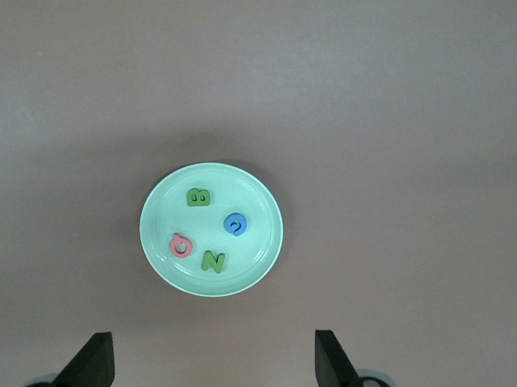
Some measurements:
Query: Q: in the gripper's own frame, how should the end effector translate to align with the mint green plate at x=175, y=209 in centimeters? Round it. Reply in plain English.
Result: Needs 7cm left and 3cm up to point at the mint green plate.
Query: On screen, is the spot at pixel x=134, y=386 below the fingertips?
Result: Yes.
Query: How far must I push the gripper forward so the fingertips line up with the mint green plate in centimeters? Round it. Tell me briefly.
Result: 33cm from the fingertips.
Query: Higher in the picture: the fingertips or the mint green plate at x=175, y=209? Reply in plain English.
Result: In the picture, the mint green plate at x=175, y=209 appears higher than the fingertips.
